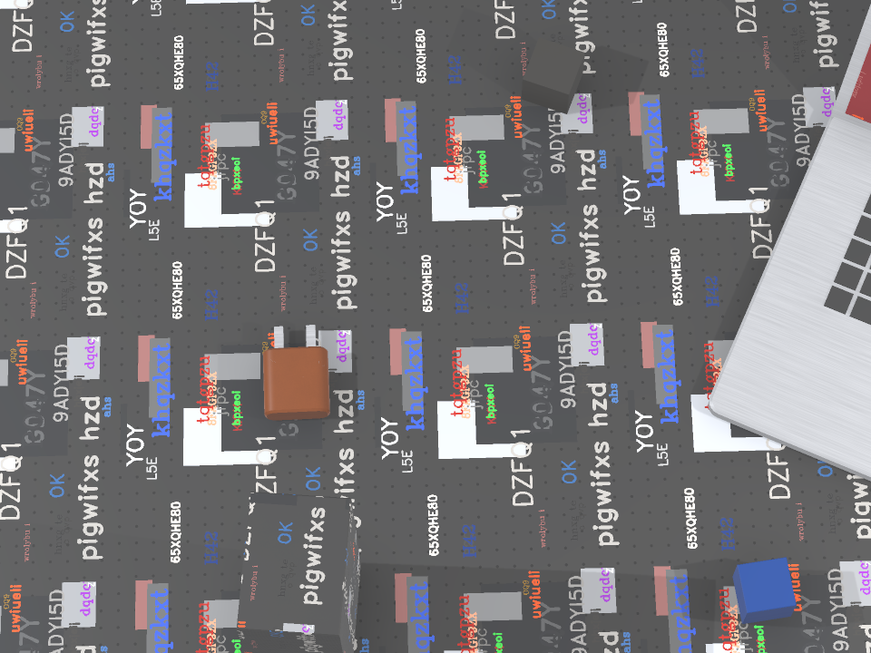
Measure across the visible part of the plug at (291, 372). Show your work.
True size ≈ 4.4 cm
Edges: (263, 373), (328, 371)
Size in the image = √((328 - 263)² + (373 - 371)²) = 65 px
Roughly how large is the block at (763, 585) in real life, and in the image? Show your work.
True size ≈ 3.8 cm
Edges: (759, 562), (769, 619)
Size in the image = √((769 - 759)² + (619 - 562)²) = 58 px
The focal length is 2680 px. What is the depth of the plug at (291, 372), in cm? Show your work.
Distance = focal length · true size / size in the image = 2680 · 4.4 / 65 = 181.4 cm
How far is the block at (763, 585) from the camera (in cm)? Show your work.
Distance = focal length · true size / size in the image = 2680 · 3.8 / 58 = 175.6 cm
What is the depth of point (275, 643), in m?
1.639
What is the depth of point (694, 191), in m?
1.882
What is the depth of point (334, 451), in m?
1.821
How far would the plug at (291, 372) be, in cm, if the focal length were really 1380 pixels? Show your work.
Distance = focal length · true size / size in the image = 1380 · 4.4 / 65 = 93.4 cm
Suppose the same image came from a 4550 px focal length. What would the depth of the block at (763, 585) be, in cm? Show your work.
Distance = focal length · true size / size in the image = 4550 · 3.8 / 58 = 298.1 cm
